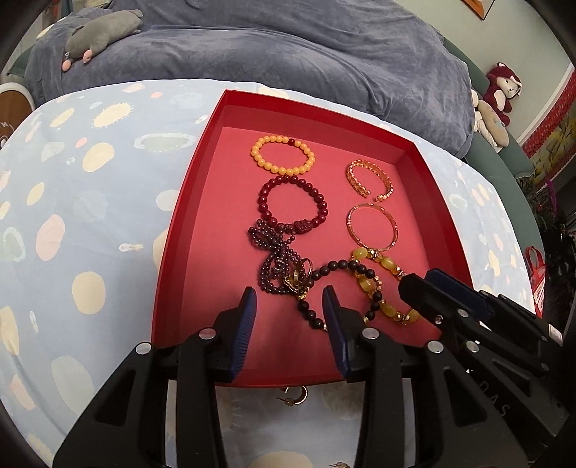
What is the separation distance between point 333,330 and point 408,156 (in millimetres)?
256

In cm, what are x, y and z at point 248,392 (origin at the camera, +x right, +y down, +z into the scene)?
(-2.6, 10.3, 11.5)

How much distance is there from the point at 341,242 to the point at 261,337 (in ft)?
0.338

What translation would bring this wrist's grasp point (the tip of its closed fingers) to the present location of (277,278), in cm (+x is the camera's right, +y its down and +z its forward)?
(-0.7, -0.3, 2.4)

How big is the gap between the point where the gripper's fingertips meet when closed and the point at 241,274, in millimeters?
40

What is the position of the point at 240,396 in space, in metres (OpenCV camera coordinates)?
(-0.031, 0.104, 0.112)

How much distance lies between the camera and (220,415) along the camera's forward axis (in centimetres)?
10.2

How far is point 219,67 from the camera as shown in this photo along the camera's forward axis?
538 mm

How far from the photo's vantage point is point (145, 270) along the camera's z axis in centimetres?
13.4

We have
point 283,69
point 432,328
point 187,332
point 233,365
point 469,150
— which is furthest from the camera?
point 469,150

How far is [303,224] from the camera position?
178 millimetres

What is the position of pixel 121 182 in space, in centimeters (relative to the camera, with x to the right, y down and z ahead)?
(-15.5, -4.8, 15.9)

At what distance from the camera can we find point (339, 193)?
0.217m

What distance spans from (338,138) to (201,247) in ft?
0.640

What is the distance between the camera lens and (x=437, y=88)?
30.06 inches

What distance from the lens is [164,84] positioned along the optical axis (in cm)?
25.5

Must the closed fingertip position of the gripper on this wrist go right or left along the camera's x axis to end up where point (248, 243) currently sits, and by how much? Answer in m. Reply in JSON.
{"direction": "left", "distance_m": 0.030}

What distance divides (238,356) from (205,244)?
9.8 centimetres

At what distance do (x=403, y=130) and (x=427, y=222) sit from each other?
0.847 ft

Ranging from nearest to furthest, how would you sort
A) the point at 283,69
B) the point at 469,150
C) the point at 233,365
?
the point at 233,365 → the point at 283,69 → the point at 469,150

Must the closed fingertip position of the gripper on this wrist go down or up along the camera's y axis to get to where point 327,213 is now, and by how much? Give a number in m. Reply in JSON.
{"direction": "up", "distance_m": 0.053}

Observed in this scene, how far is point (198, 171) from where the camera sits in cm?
15.1

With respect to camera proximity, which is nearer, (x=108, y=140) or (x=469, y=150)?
(x=108, y=140)

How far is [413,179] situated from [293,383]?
258mm

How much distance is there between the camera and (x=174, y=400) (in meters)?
0.099

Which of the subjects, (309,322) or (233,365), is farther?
(309,322)
